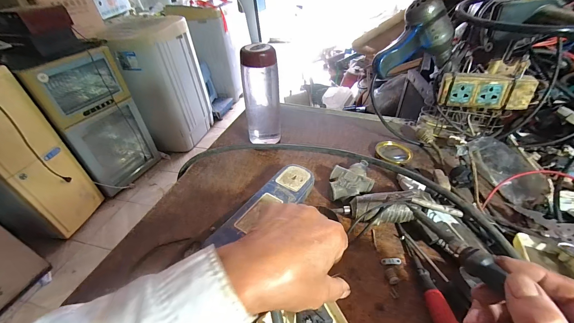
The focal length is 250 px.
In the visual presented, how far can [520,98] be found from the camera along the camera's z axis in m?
0.42

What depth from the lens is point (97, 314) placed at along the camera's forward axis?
0.18 m

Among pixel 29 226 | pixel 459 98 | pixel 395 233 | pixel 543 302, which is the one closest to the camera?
pixel 543 302

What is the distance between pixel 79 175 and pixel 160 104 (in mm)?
577

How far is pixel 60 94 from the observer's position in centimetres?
121.2

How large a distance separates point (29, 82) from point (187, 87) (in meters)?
0.79

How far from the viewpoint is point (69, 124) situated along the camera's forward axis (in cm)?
111.7

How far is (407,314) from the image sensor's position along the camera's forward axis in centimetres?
28.9

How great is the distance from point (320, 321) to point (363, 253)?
0.11 meters

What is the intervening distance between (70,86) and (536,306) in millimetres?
1731

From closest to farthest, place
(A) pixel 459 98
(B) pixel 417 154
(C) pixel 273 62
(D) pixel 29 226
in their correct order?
(C) pixel 273 62
(A) pixel 459 98
(B) pixel 417 154
(D) pixel 29 226

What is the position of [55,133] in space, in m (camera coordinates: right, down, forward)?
(-1.003, -0.120, 1.086)

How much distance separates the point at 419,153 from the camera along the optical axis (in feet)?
1.65

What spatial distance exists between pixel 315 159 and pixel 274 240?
0.30 meters

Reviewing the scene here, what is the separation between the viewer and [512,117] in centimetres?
51.1

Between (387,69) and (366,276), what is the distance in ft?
5.39

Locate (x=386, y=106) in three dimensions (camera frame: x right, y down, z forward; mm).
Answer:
(696, -386, 1758)

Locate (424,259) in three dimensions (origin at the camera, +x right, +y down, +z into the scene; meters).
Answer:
(0.179, 0.128, 0.328)

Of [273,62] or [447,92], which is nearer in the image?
[273,62]

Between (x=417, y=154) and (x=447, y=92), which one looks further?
(x=417, y=154)

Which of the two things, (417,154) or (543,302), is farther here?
(417,154)

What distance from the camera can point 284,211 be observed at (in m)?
0.24

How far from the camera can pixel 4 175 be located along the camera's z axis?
91.7 cm
